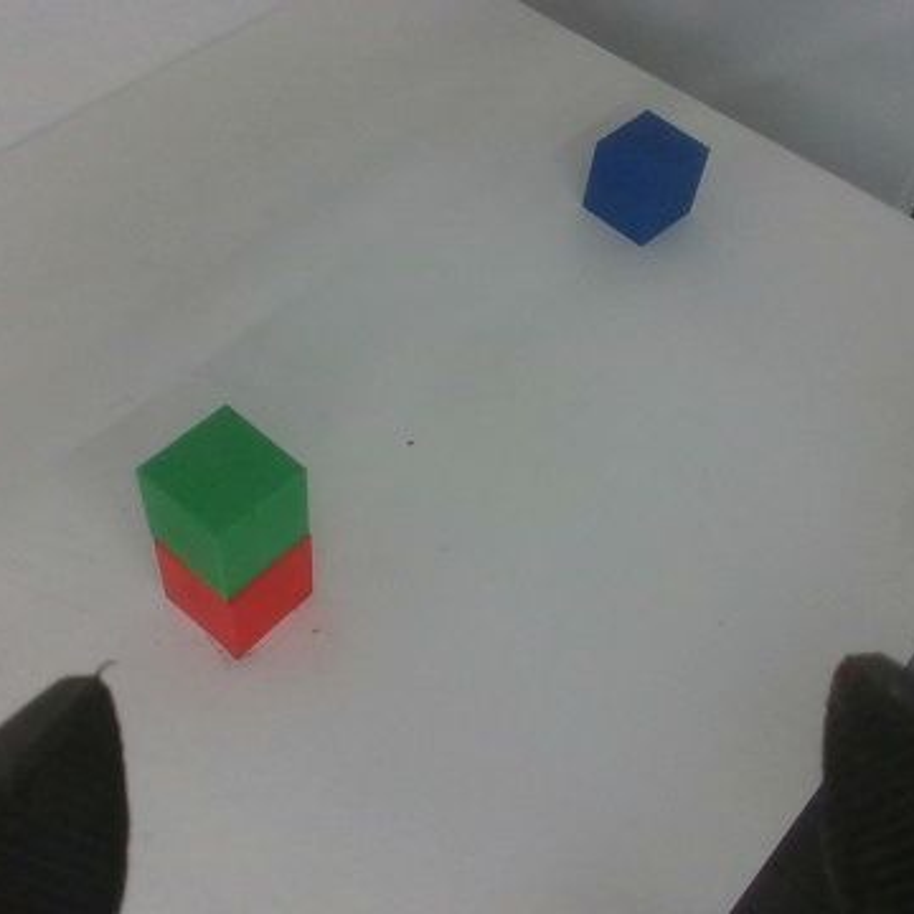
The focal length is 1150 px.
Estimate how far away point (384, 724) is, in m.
0.520
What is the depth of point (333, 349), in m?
0.649
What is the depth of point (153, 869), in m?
0.478
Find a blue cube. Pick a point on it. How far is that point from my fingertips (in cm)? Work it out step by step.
Where the fingertips would meet: pixel (482, 739), depth ≈ 11.9 cm
Blue cube: pixel (651, 156), depth ≈ 67.9 cm
Ahead = object depth - fingertip depth = 67.9 - 11.9 = 56.0 cm
Right of the fingertips ≈ 11.7 cm
Down from the fingertips ≈ -21.0 cm
Distance = sqrt(ahead^2 + right^2 + down^2) = sqrt(56.0^2 + 11.7^2 + (-21.0)^2) = 60.9 cm
